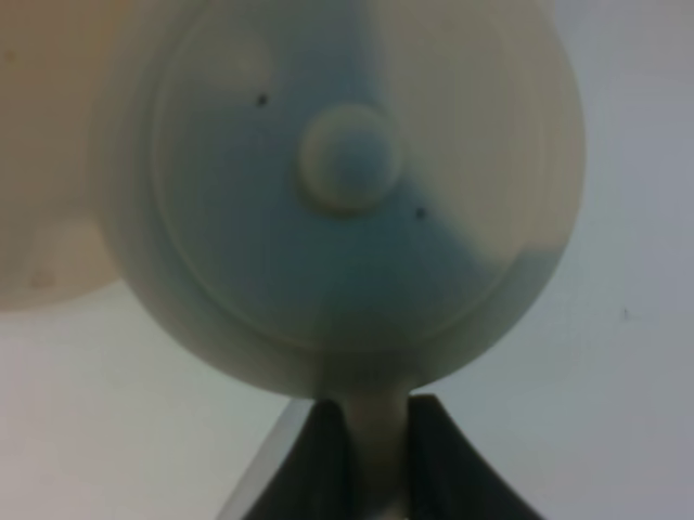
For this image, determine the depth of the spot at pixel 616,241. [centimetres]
I'd say 33.9 centimetres.
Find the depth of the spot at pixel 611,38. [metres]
It's about 0.285 metres away.
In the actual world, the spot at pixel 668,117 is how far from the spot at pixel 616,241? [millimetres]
My estimate is 66 millimetres.
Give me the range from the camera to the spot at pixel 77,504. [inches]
The depth is 13.1 inches.
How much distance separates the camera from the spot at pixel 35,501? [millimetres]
Around 312 millimetres.
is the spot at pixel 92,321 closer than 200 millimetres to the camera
No.
